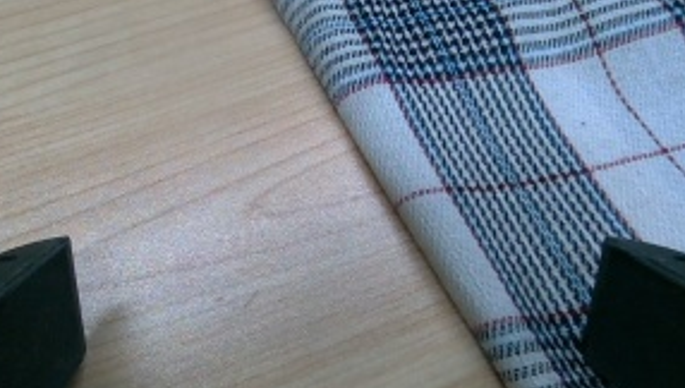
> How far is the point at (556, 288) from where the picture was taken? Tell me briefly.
The point at (556, 288) sits about 10.5 cm away.
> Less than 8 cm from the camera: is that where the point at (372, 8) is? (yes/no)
no
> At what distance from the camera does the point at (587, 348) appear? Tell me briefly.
9.8 cm, roughly.
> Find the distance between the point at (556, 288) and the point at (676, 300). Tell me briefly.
Roughly 3.2 cm in a straight line.
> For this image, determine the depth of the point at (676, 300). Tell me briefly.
The depth is 7.3 cm.
